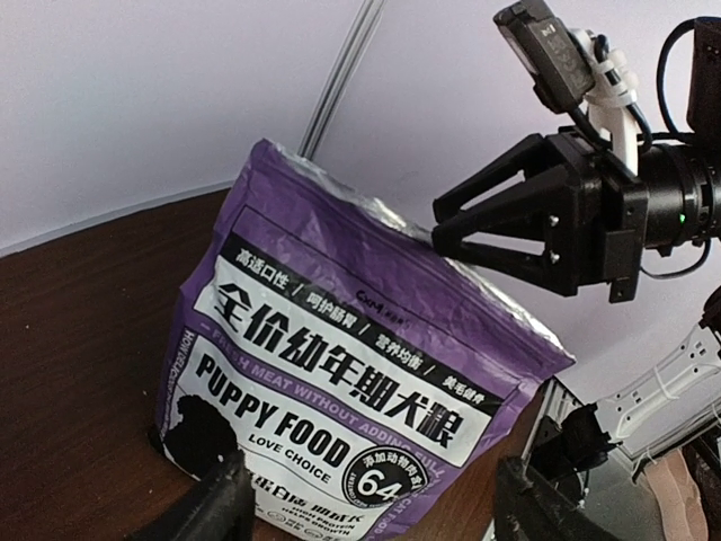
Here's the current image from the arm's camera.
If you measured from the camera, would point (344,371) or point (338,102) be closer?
Point (344,371).
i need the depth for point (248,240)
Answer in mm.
230 mm.
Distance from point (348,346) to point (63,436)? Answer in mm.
323 mm.
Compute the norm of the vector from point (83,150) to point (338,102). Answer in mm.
524 mm.
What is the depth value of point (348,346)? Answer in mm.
250 mm.
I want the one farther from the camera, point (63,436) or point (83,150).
Point (83,150).
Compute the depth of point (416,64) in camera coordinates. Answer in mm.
636 mm.
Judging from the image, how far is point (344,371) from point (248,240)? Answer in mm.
107 mm.
